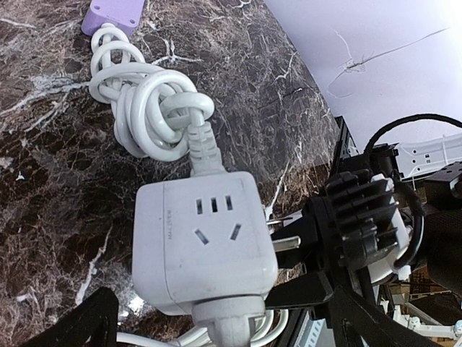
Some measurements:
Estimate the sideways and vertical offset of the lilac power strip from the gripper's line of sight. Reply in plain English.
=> About 0.096 metres left and 0.147 metres up.
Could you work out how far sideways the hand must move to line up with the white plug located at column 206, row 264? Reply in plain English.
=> Should be 0.009 metres left.
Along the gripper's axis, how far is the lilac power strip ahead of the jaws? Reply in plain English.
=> 0.160 metres or so.
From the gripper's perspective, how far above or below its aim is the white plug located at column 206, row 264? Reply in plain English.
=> Just 0.020 metres up.
